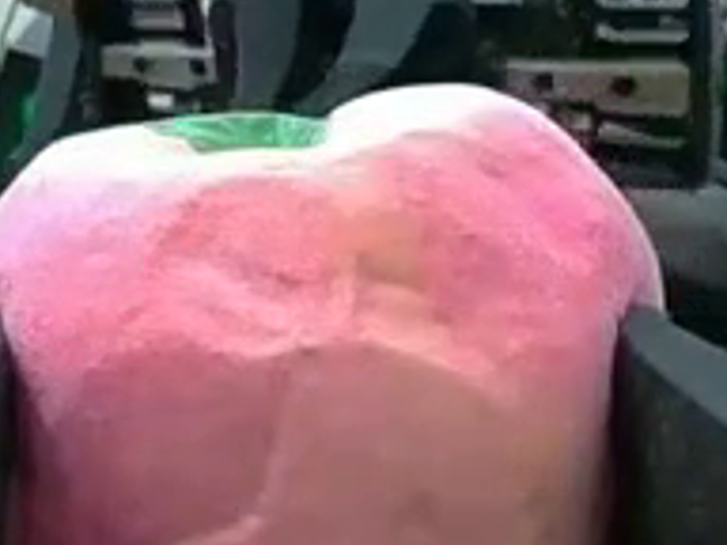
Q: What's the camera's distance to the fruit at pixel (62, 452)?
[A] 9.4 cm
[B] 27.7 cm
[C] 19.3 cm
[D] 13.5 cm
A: [A]
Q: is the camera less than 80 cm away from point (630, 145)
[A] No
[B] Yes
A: [B]
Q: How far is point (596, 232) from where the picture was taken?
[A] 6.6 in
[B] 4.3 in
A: [B]
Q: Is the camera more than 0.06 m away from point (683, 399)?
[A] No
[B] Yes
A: [B]
